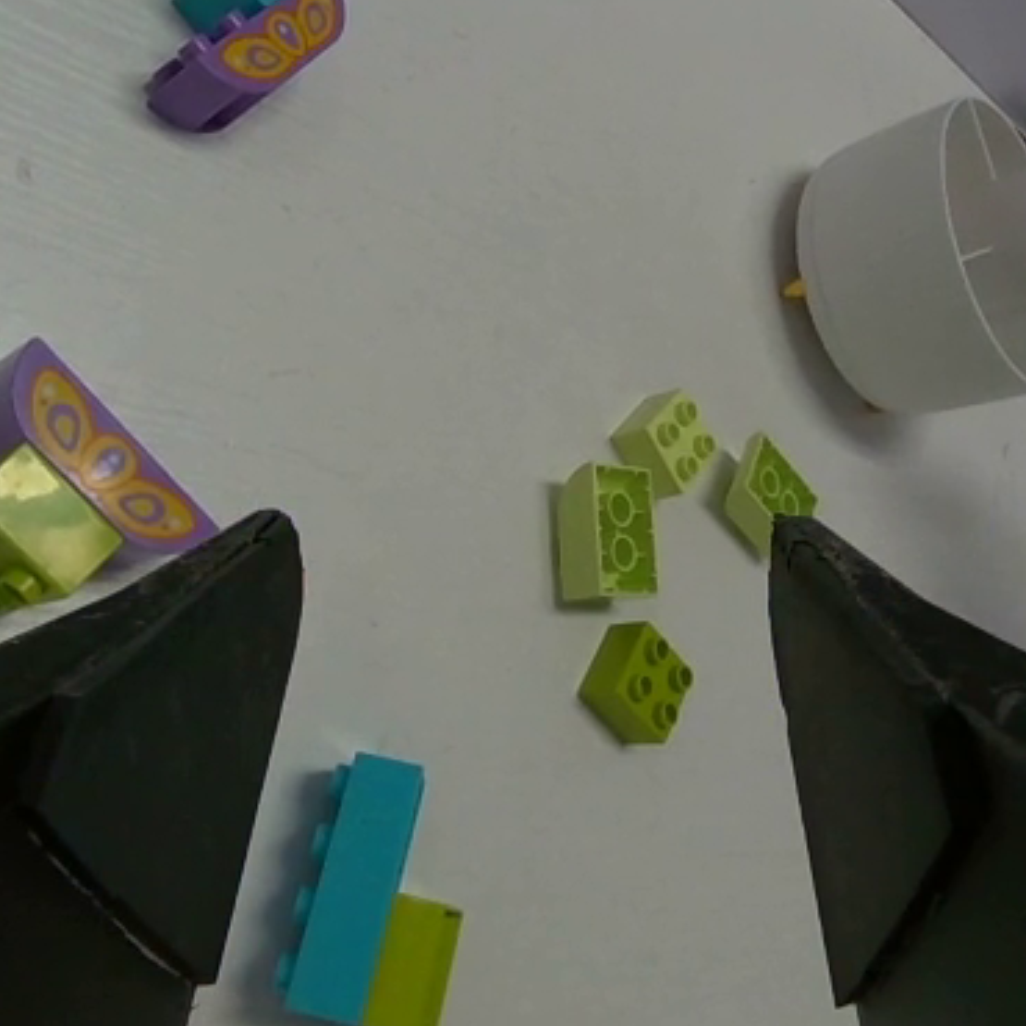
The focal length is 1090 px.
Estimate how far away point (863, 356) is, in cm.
52.4
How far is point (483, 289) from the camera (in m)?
0.397
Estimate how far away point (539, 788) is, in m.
0.367
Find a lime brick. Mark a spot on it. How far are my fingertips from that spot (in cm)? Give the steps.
Where the fingertips would meet: at (530, 538), depth ~ 14.9 cm
Lime brick: at (636, 683), depth ~ 38.1 cm
Ahead = object depth - fingertip depth = 38.1 - 14.9 = 23.2 cm
Right of the fingertips ~ 2.9 cm
Down from the fingertips ~ 7.7 cm
Straight-line distance = sqrt(ahead**2 + right**2 + down**2) = sqrt(23.2**2 + 2.9**2 + 7.7**2) = 24.6 cm
